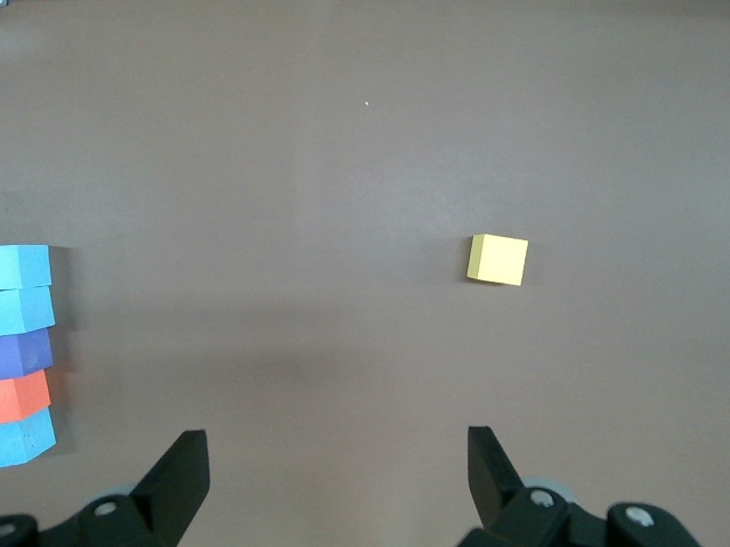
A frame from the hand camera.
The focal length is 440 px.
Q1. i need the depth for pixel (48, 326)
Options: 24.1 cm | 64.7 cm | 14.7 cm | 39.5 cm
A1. 64.7 cm

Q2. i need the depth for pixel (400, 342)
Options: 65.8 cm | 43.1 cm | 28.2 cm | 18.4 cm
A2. 65.8 cm

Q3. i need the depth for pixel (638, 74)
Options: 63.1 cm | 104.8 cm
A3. 63.1 cm

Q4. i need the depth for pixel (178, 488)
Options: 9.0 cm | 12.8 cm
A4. 12.8 cm

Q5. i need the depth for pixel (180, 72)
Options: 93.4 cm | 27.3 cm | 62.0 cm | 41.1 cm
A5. 62.0 cm

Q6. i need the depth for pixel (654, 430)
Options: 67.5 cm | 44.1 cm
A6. 67.5 cm

